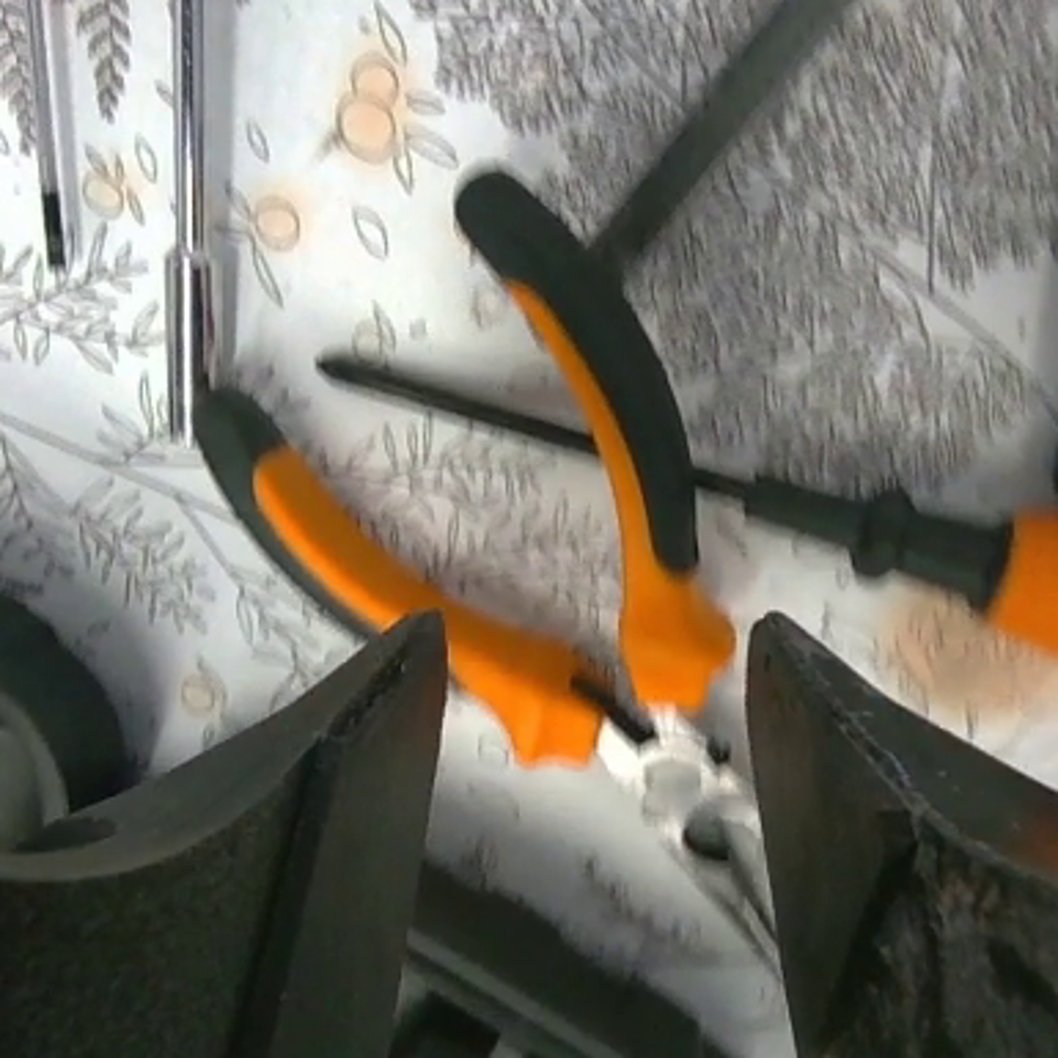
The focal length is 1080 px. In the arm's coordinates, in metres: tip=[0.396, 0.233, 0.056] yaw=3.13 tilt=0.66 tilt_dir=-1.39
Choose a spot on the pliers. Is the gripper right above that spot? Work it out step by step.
Pliers: at (548, 693)
Going straight down, the gripper lands at: (618, 576)
Gap right in the picture ≈ -0.013 m
Gap up in the picture ≈ -0.023 m
Picture right, in the arm's axes = (cos(yaw), sin(yaw)) = (cos(3.13), sin(3.13)) = (-1.000, 0.012)
Picture up, in the arm's axes = (-sin(yaw), cos(yaw)) = (-0.012, -1.000)
Move = gap right · picture right + gap up · picture up = -0.013 · (-1.000, 0.012) + (-0.023) · (-0.012, -1.000) = (0.013, 0.023) m
New position = tip + move = (0.396, 0.233) + (0.013, 0.023) = (0.409, 0.256) m
Length of the move = √(0.013² + 0.023²) = 0.026 m
Lined up (within 0.02 m)? 0.026 ≥ 0.02, so no
